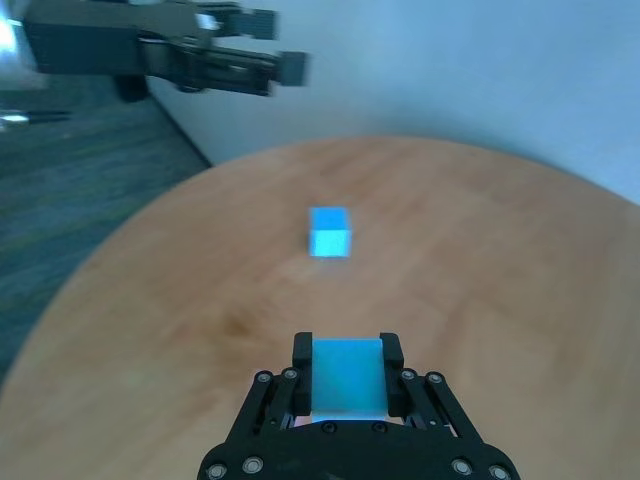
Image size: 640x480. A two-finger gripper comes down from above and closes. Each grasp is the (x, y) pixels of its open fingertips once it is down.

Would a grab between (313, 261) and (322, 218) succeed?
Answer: Yes

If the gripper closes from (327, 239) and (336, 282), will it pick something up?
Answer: No

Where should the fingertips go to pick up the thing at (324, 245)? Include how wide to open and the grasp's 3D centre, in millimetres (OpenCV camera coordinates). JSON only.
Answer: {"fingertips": [[298, 239], [356, 238]], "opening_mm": 51, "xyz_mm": [7, -3, 345]}

